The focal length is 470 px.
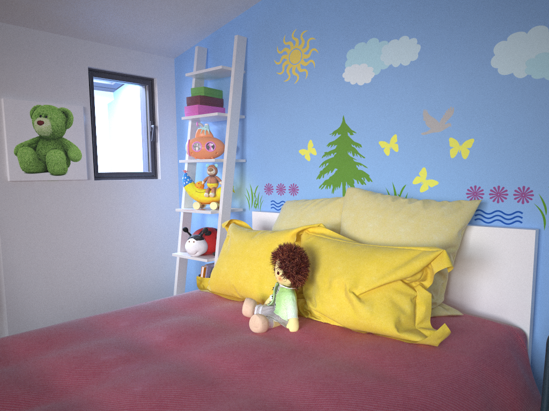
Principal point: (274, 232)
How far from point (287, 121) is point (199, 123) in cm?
57

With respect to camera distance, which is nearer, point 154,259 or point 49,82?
point 49,82

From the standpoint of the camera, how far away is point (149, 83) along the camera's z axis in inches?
128

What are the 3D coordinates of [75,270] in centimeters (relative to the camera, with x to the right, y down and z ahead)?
(-122, 24, 293)

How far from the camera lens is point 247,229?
227 centimetres

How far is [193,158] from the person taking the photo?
3085mm

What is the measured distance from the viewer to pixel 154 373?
4.44 feet

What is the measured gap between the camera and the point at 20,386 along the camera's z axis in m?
1.30

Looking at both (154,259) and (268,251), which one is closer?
(268,251)

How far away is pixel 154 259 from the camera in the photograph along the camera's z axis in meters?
3.35

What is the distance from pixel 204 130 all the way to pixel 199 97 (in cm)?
20

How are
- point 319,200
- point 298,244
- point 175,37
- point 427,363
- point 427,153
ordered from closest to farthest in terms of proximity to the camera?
1. point 427,363
2. point 298,244
3. point 427,153
4. point 319,200
5. point 175,37

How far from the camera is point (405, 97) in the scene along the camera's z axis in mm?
2249

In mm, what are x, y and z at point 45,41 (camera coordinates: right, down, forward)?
(-1298, -1078, 2688)

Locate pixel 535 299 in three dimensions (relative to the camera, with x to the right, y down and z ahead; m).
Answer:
(1.08, 0.28, 1.96)

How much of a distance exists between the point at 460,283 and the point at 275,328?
0.88 metres

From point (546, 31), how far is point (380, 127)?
2.55ft

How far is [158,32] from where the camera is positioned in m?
2.93

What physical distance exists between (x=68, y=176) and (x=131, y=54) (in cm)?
92

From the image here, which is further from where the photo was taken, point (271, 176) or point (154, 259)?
point (154, 259)

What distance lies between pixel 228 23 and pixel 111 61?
77 centimetres

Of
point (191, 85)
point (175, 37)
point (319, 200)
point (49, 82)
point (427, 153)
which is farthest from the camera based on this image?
point (191, 85)

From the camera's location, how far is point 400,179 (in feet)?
7.56
